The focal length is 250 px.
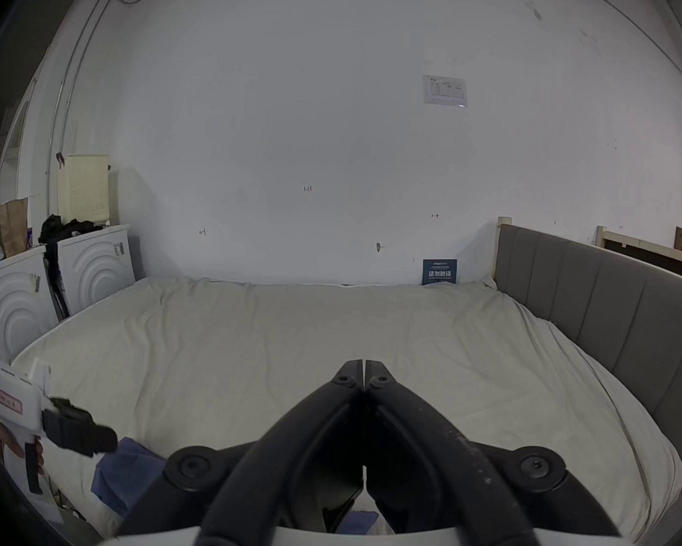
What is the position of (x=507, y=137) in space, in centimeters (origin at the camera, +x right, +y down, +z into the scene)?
(82.6, -67.7, 91.4)

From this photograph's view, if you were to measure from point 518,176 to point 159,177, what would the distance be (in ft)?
6.781

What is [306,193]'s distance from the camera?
113.8cm

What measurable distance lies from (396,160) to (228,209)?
2.936ft

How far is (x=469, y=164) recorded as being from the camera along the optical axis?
3.256ft

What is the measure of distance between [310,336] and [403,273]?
63.7cm

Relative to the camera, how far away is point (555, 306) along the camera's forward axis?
1.830 feet

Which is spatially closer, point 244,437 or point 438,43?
point 244,437

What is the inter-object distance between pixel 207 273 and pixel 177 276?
0.196 metres

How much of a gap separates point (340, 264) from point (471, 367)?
2.661 ft

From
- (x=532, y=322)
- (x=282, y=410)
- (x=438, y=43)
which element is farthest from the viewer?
(x=438, y=43)

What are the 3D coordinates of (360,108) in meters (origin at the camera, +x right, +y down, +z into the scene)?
(0.074, -0.768, 0.987)

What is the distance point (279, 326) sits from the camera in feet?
2.580

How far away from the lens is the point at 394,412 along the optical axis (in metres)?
0.070

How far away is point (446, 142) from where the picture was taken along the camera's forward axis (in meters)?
0.980

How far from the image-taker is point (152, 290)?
1.033m

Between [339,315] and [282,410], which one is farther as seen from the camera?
[339,315]

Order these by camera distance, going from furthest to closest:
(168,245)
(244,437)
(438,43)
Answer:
1. (168,245)
2. (438,43)
3. (244,437)

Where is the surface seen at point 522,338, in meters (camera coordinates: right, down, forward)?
(0.519, 0.201, 0.569)

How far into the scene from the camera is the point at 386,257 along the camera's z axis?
117.5 cm

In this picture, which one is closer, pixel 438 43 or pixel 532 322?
pixel 532 322

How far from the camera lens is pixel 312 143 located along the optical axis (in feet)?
3.492

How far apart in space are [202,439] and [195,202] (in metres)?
1.250
